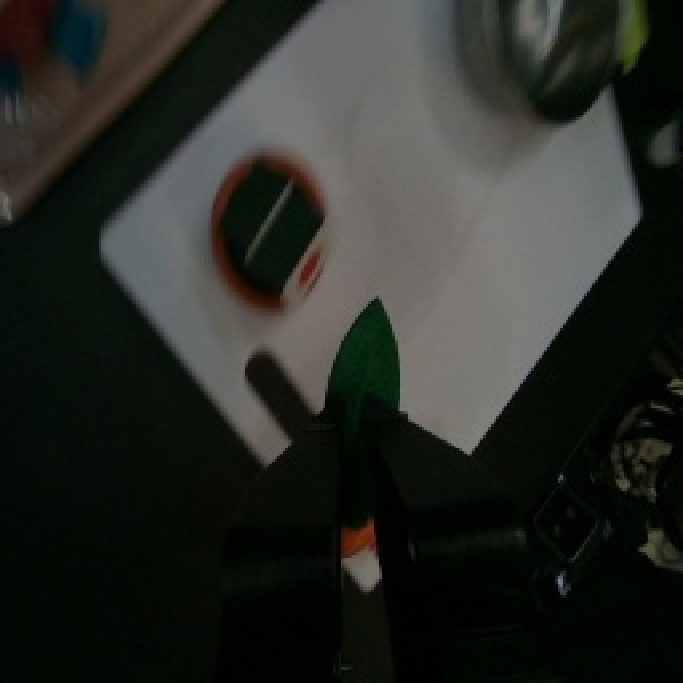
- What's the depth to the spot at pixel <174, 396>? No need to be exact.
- 25 centimetres
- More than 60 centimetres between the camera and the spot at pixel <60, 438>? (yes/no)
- no
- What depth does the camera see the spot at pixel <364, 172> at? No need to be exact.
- 26 centimetres
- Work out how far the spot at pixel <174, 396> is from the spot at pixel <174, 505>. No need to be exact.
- 6 centimetres
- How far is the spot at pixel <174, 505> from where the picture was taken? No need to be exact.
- 26 centimetres
